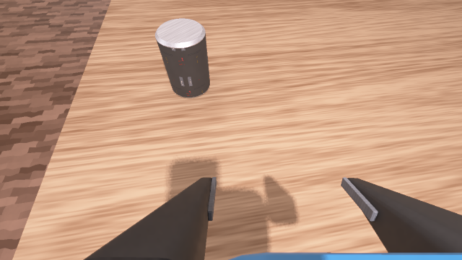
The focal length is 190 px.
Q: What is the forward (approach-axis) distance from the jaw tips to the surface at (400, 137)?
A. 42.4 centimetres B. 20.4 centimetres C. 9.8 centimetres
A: B.
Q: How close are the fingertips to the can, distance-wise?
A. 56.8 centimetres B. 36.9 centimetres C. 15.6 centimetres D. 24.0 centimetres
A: D.
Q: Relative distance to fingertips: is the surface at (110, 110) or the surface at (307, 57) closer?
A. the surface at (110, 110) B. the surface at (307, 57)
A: A.
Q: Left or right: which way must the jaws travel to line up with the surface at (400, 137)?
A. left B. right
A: B.
